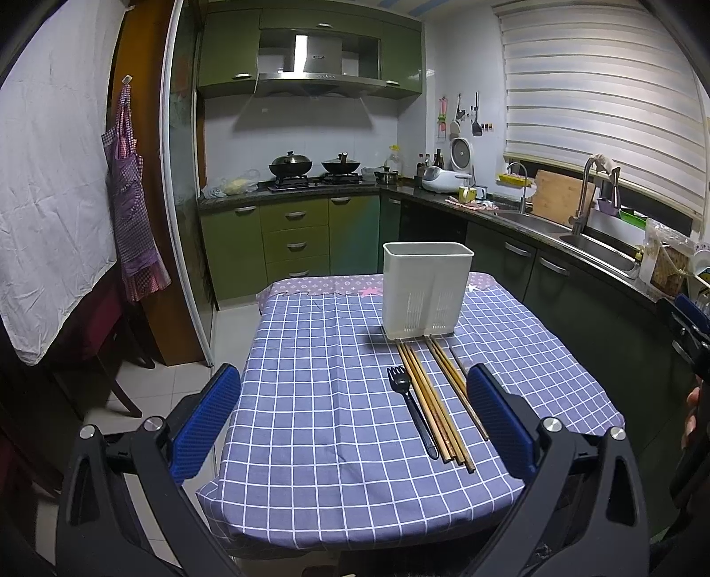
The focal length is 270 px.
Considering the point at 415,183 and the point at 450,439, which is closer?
the point at 450,439

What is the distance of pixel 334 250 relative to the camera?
2.037 metres

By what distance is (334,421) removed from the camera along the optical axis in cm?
32.4

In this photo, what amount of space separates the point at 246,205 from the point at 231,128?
32.08 inches

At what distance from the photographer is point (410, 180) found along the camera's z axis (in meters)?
2.251

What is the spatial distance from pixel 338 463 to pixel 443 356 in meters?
0.251

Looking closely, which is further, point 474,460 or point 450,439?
point 450,439

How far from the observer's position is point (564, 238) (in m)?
0.886

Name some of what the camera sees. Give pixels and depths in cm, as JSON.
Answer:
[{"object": "white holder", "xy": [427, 289], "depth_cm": 43.4}, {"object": "black fork", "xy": [410, 406], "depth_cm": 34.6}, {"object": "desk", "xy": [310, 399], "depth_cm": 35.8}]

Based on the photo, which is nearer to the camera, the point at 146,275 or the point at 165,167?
the point at 165,167

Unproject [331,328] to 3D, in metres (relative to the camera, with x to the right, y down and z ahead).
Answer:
(-0.039, 0.070, 0.513)

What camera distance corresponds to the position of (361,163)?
2332 mm

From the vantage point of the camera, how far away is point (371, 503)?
222mm

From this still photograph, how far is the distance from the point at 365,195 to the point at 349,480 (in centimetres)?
190.8

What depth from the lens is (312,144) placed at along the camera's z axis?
2.087 meters

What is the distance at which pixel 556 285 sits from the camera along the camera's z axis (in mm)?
806

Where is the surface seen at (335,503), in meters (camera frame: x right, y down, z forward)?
(-0.018, 0.222, 0.223)

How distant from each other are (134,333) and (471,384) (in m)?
1.737
